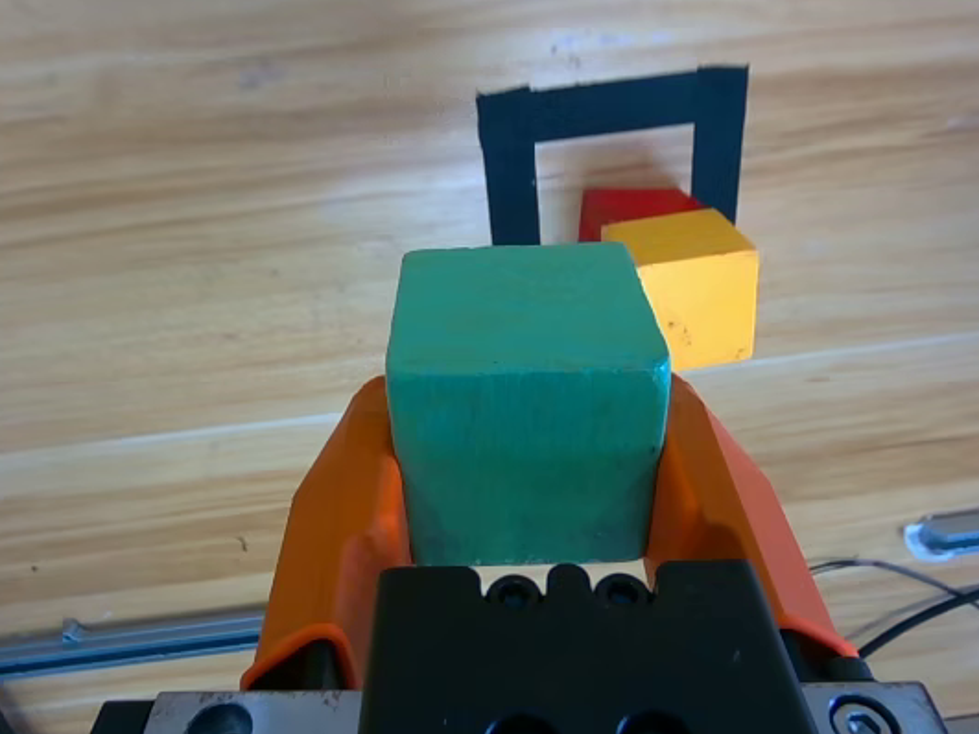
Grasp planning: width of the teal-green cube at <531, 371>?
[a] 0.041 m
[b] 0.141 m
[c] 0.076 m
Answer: [a] 0.041 m
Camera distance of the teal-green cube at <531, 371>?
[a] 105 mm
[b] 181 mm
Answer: [a] 105 mm
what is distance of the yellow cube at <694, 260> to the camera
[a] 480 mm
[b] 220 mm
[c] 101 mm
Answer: [b] 220 mm
